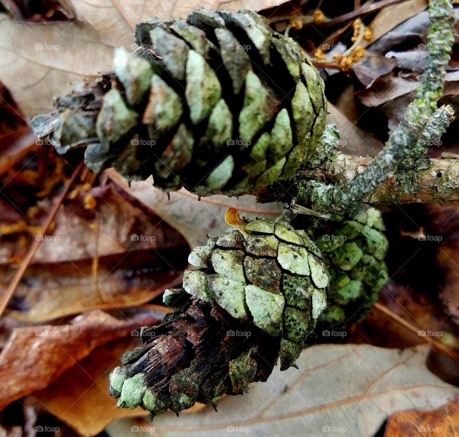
The lichen-covered pine cone at [197, 107] length? [centimeters] A rough figure will do. -> 5cm
If I'm looking through this camera, how far away is the lichen-covered pine cone at [197, 107]? [centimeters] A rough figure will do. -> 9cm
depth from camera for the fallen leaf at [89, 292]
[centimeters] A rough figure will do. -> 14cm
